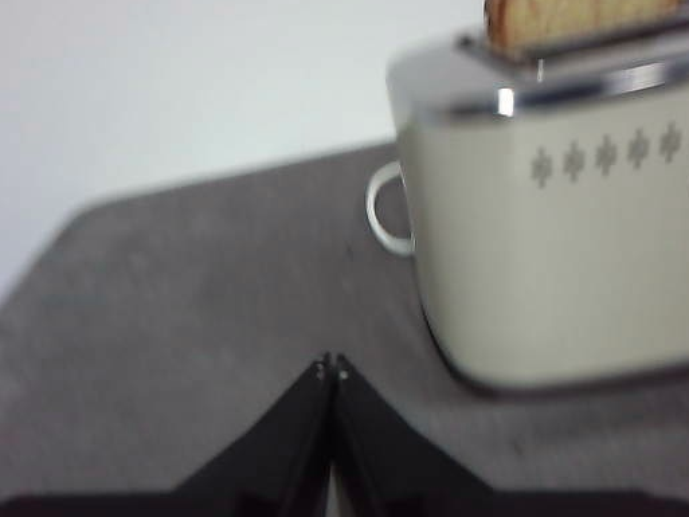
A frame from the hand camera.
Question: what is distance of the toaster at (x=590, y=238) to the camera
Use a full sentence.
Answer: The range from the camera to the toaster at (x=590, y=238) is 0.281 m.

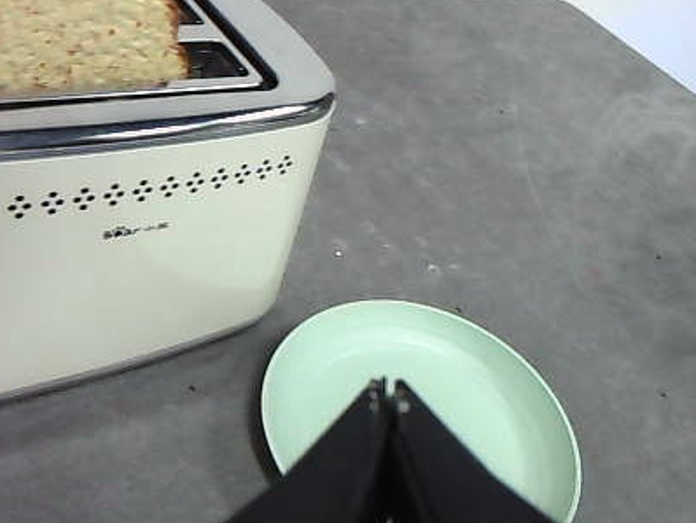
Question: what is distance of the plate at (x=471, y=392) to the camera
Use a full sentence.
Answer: The range from the camera to the plate at (x=471, y=392) is 0.528 m.

